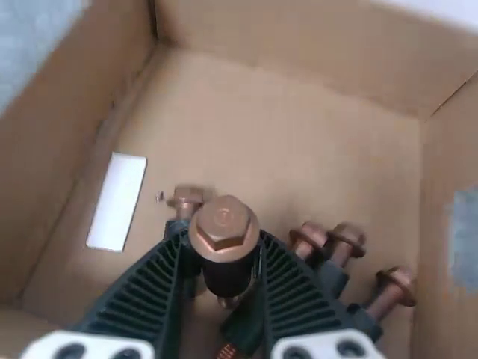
Tell me if the white label at pixel [116, 200] is wider than 2 inches. Return a boolean.
=> false
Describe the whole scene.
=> The view looks down into an open cardboard box holding several copper-coloured bolts with hex heads and dark shanks. A dark gripper reaches in from the bottom and holds one of the bolts. A small white rectangle lies on the left side of the box.
Need to know the nearer one: the white label at pixel [116, 200] or the cardboard box at pixel [246, 120].
=> white label
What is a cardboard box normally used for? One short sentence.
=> It is used to store or carry things.
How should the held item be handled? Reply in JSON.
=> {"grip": "firm, around the dark shank below the head", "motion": "lift straight up and slowly", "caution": "avoid knocking the nearby pieces"}
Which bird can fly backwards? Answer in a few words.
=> The hummingbird.
